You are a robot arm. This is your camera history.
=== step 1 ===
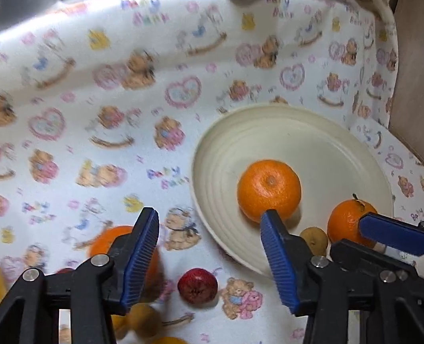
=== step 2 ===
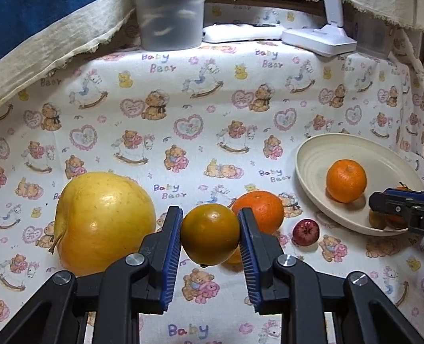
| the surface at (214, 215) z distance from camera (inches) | 4.3 |
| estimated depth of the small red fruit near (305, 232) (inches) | 8.3 |
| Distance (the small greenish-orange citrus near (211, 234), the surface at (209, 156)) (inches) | 8.4 |
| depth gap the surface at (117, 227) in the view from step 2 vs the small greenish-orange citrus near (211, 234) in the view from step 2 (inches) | 1.8 |
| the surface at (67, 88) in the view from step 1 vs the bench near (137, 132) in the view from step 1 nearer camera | surface at (67, 88) in the view from step 1 |
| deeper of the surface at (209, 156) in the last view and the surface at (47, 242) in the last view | surface at (209, 156) in the last view |
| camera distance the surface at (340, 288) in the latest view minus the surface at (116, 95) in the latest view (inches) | -6.9 |
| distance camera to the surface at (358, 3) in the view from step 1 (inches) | 10.3 |
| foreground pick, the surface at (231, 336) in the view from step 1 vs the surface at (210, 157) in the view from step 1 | surface at (231, 336) in the view from step 1 |
